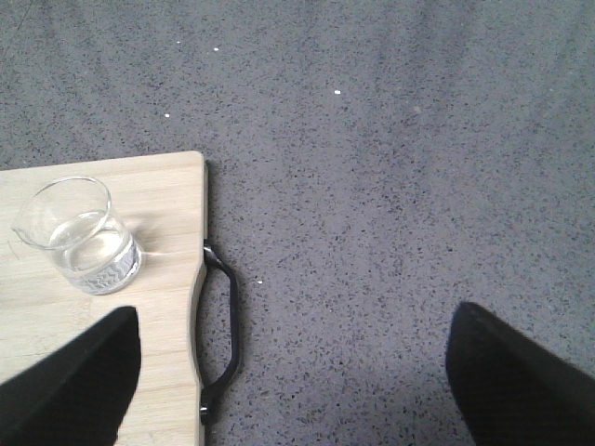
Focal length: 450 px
> Which sits closer to the camera, the surface at (x=65, y=372) or the black handle located at (x=234, y=321), in this frame?
A: the black handle located at (x=234, y=321)
B: the surface at (x=65, y=372)
B
> how far away is the surface at (x=439, y=377) from the camera in this shot
A: 10.3 in
B: 19.2 in
A
> Would the surface at (x=364, y=132) be more than 6 in from the camera in this shot?
A: No
B: Yes
B
> Estimate depth: the surface at (x=262, y=16).
A: 10.2 in
B: 5.4 in
C: 19.4 in
D: 2.9 in
C
